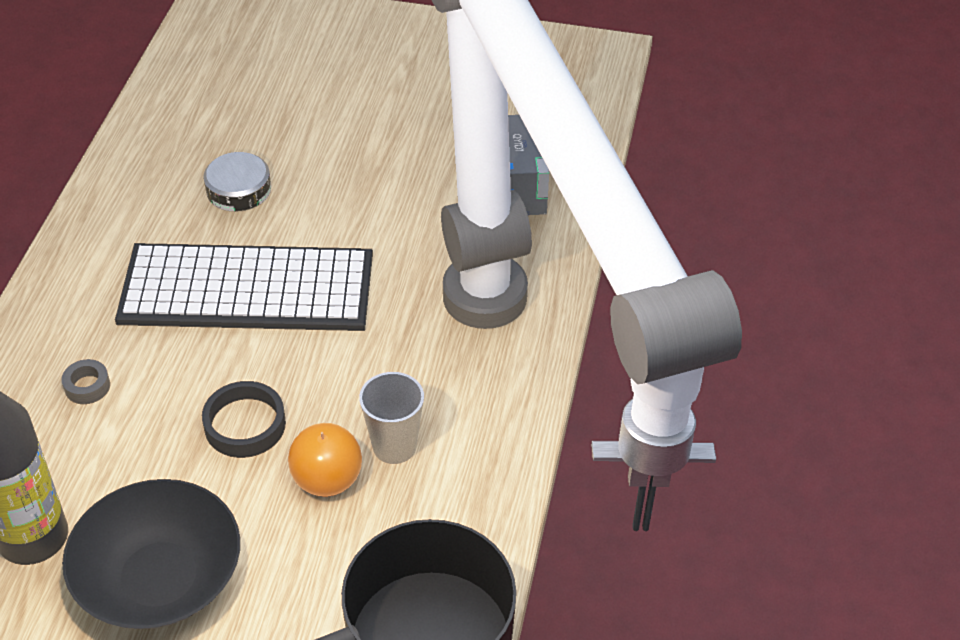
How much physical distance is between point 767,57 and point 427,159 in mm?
1896

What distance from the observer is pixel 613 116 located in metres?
2.06

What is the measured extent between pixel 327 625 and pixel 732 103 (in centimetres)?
232.1

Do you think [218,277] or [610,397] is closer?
[218,277]

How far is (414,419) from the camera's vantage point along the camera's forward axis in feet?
5.25

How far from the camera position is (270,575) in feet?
5.12

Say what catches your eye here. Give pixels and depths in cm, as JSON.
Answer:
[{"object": "keyboard", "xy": [246, 287], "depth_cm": 181.3}]

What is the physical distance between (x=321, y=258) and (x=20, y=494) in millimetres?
515

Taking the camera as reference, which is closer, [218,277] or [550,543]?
[218,277]

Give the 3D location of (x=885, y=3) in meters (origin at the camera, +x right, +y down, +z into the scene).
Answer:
(1.045, -0.815, 3.821)

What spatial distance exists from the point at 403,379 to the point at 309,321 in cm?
20.2

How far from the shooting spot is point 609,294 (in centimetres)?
313.1

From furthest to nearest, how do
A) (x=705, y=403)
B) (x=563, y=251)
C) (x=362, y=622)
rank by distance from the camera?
(x=705, y=403) → (x=563, y=251) → (x=362, y=622)

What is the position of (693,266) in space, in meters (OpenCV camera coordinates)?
(0.459, -0.115, 3.187)

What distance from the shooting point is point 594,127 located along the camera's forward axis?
1.36m

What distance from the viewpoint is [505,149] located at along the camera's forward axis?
5.404 feet

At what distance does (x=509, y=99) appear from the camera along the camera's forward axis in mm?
2081

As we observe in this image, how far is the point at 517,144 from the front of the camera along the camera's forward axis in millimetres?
1905
